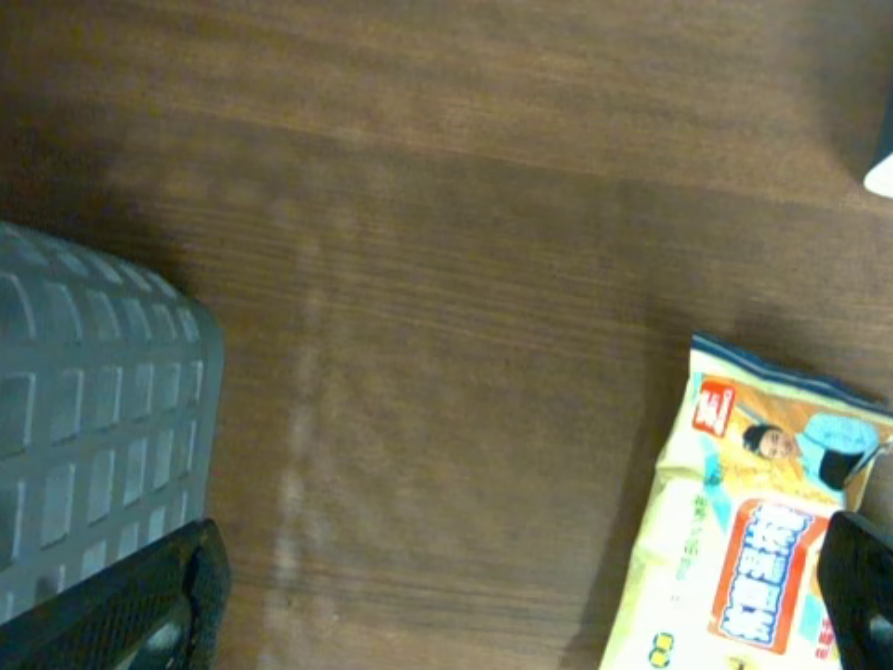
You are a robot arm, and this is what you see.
Along the tool axis, the grey basket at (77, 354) sits beyond the tool tip by 113 mm.
The Euclidean distance from the gripper fingertips to the packet is 250 mm.
Compared with the fingertips, the grey basket sits off to the side by 157 mm left.
